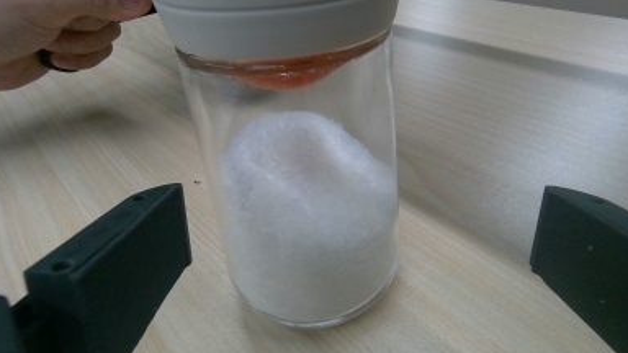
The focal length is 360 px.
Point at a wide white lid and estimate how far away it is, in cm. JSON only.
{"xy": [236, 17], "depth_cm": 5.9}
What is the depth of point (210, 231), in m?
0.17
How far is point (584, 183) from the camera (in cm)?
17.6
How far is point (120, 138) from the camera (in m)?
0.23
